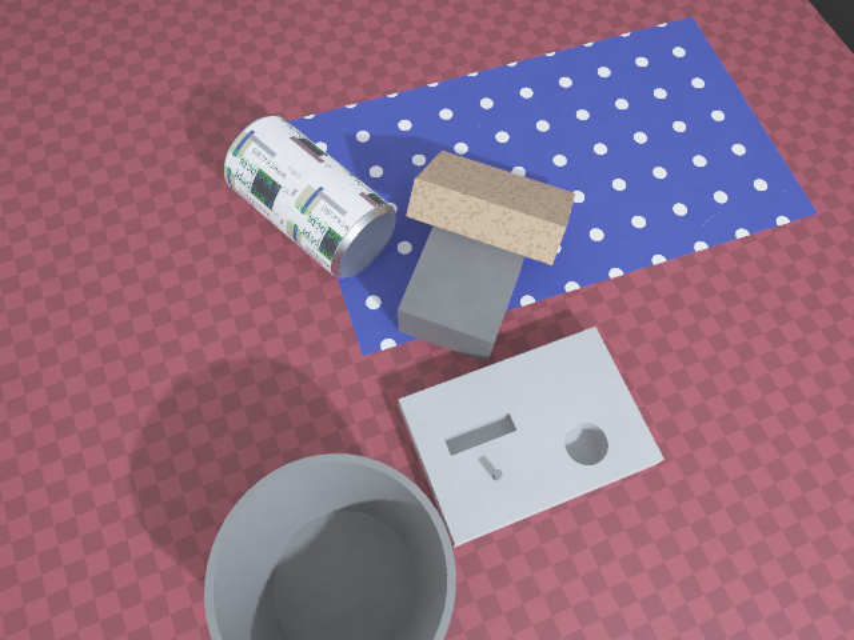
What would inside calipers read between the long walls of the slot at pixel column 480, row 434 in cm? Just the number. 1.3
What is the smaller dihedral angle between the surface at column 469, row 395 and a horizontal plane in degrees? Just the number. 0
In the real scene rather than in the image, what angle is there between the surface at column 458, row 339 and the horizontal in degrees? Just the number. 90
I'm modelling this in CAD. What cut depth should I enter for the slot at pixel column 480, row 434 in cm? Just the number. 1.3
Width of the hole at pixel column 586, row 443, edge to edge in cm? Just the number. 2.9
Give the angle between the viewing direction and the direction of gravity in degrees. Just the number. 22
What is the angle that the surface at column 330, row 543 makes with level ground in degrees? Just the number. 0
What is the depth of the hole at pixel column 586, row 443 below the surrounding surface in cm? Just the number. 1.8
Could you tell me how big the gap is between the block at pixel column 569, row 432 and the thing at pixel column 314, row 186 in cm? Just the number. 10.0
